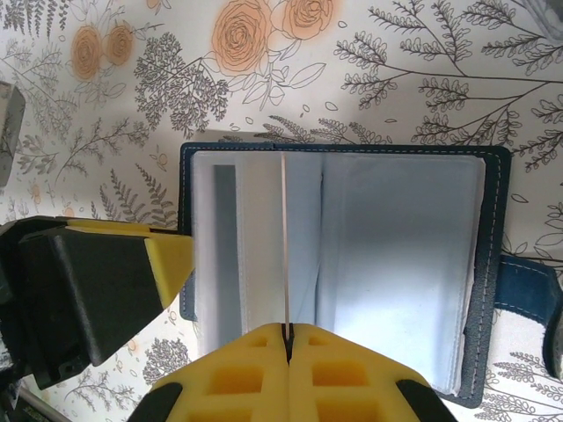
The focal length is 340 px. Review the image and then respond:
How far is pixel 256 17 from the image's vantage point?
7.07 inches

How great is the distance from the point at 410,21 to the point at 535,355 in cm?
14.1

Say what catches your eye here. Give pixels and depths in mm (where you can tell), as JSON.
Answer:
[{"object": "card holder", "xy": [395, 264], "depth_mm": 148}, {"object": "thin card", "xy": [285, 238]}]

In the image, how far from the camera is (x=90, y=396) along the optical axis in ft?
0.97

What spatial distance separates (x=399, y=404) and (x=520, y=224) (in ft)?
0.34

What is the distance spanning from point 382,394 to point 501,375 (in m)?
0.11

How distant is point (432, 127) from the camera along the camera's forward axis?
14.1 cm

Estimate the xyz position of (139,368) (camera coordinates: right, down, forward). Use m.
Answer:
(-0.109, 0.119, 0.256)

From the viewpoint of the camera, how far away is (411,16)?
0.464 feet

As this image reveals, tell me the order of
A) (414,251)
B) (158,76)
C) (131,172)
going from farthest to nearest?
(131,172) → (158,76) → (414,251)

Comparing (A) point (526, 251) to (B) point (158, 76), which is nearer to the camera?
(A) point (526, 251)

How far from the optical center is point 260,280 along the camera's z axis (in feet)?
0.42

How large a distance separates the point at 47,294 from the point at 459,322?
16.7 cm

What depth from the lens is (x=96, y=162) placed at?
262mm

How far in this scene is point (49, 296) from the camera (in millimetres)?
136

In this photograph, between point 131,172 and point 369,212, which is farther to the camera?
point 131,172

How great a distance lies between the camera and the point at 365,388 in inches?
2.39

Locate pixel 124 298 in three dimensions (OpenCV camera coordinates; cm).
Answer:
(-6.9, 3.8, 14.7)
